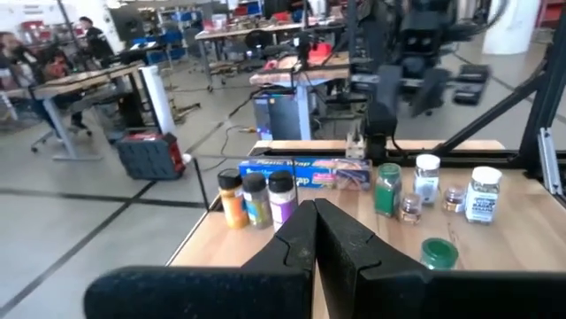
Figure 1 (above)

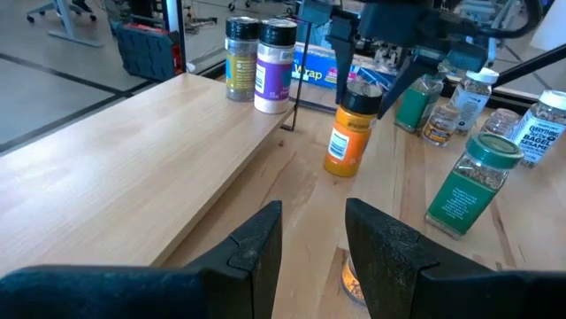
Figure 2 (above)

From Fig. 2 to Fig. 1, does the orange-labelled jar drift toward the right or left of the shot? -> left
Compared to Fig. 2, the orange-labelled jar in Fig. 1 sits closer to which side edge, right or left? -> left
